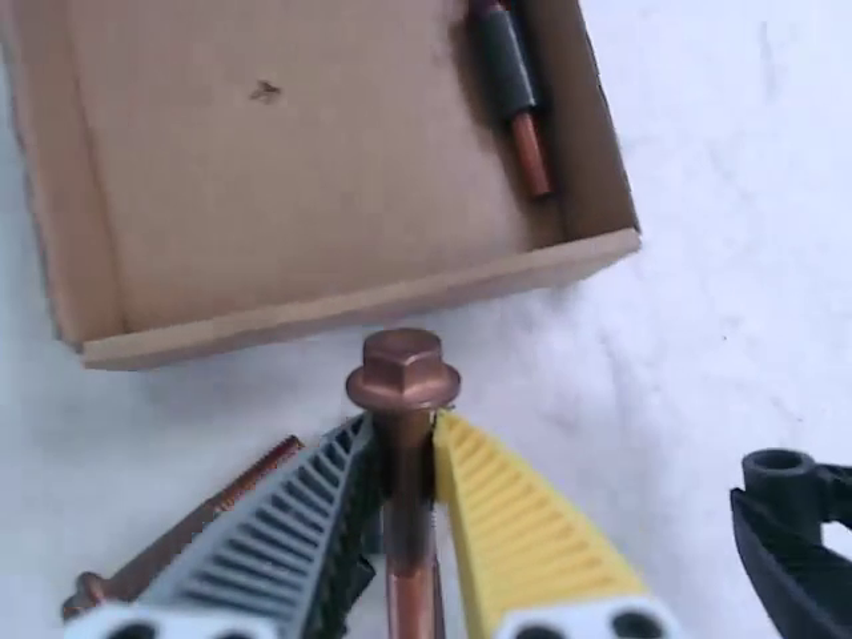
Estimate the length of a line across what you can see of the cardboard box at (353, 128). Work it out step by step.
True span ~ 16.1 cm
Edges: (32, 192), (598, 80)
Span in pixels = sqrt((598 - 32)**2 + (192 - 80)**2) = 577 px
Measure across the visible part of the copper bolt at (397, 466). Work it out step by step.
True span ~ 5.7 cm
Edges: (388, 595), (407, 328)
Span in pixels = sqrt((407 - 388)**2 + (595 - 328)**2) = 268 px
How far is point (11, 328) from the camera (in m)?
0.184
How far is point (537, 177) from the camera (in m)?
0.212
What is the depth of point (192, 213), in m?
0.197
